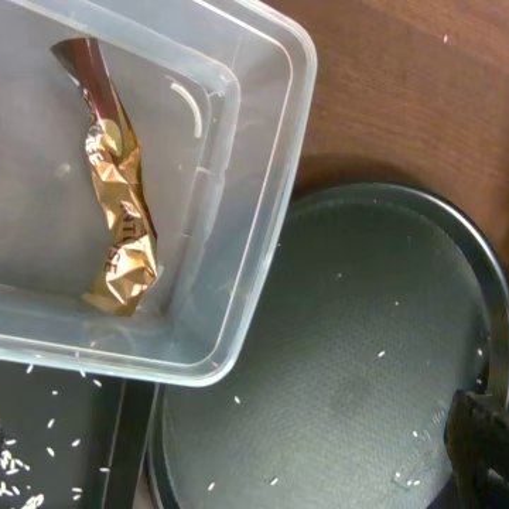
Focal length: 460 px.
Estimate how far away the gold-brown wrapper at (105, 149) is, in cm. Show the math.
True span ≈ 15.8 cm
Edges: (91, 38), (126, 315)
Apparent span = √((126 - 91)² + (315 - 38)²) = 279 px
Distance = focal length × true span / apparent span = 460 × 15.8 / 279 = 26.1 cm
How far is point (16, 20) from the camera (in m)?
0.268
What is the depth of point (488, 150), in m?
0.430
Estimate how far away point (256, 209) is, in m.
0.234
